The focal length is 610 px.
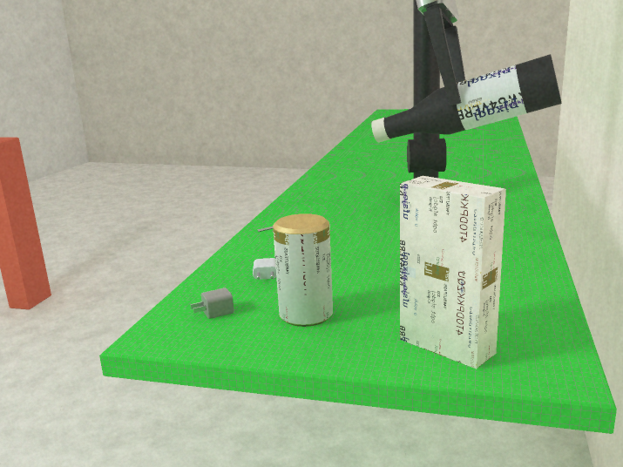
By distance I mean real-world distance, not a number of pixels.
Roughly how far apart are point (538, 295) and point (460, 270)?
22.7cm

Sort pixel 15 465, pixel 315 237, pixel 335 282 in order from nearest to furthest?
pixel 315 237, pixel 335 282, pixel 15 465

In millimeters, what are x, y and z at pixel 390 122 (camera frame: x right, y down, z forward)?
(104, -146, 803)

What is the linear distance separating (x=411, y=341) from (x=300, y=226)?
0.179 metres

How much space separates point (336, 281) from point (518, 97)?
332 mm

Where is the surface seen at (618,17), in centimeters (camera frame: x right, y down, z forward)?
(69.9, -49.1, 139.9)

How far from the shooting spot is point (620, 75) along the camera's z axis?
134.7 cm

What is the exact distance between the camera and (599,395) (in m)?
0.565

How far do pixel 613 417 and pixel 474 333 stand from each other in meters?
0.142

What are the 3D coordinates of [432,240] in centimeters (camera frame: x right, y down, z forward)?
(12.2, 0.7, 61.3)

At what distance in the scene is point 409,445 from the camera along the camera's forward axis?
5.069ft

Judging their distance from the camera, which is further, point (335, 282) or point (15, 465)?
point (15, 465)

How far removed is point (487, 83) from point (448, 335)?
1.031ft

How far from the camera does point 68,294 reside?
2555 mm

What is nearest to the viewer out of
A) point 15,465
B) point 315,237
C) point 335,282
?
point 315,237

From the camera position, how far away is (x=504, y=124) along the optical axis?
1999 millimetres

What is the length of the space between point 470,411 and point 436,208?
7.83 inches

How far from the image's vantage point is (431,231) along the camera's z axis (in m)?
0.611

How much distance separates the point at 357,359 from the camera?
25.44 inches

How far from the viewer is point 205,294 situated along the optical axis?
760 mm

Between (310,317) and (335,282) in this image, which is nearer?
(310,317)

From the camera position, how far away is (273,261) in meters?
0.875
